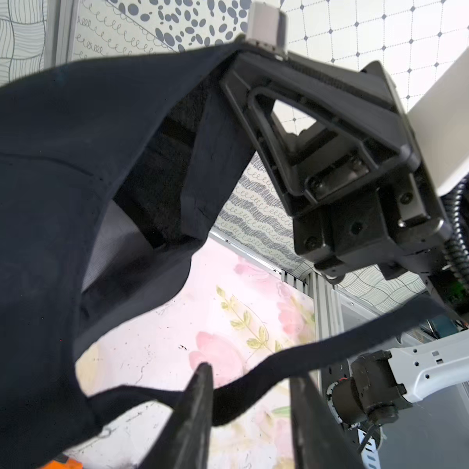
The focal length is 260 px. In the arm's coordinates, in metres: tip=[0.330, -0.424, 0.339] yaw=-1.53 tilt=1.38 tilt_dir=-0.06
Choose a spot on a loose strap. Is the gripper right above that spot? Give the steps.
Loose strap: at (327, 344)
Going straight down, the gripper lands at: (251, 377)
Offset right in the image ≈ 0.015 m
Offset up in the image ≈ 0.003 m
Image right, in the arm's axes = (cos(yaw), sin(yaw)) = (cos(-1.53), sin(-1.53)) = (0.041, -0.999)
Image up, in the arm's axes = (-sin(yaw), cos(yaw)) = (0.999, 0.041)
Move = offset right × image right + offset up × image up = 0.015 × (0.041, -0.999) + 0.003 × (0.999, 0.041) = (0.004, -0.015) m
Target = tip + move = (0.330, -0.424) + (0.004, -0.015) = (0.334, -0.439) m
Distance to move = √(0.004² + (-0.015)²) = 0.016 m
Lined up (within 0.02 m)? 0.016 < 0.02, so yes
